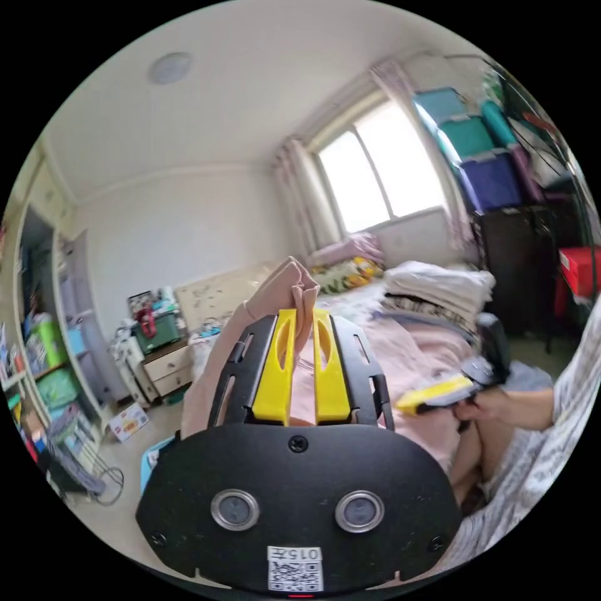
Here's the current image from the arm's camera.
[INFO] point (221, 277) depth estimate: 3.06 metres
[INFO] point (145, 281) vs point (454, 309) depth delta: 1.63 metres
[INFO] depth reading for point (343, 223): 3.22 metres
[INFO] dist point (145, 281) to point (389, 241): 4.08 metres
[INFO] nearest to cam (point (412, 193)|point (186, 237)): point (412, 193)
[INFO] point (389, 241) range from camera: 2.42 metres
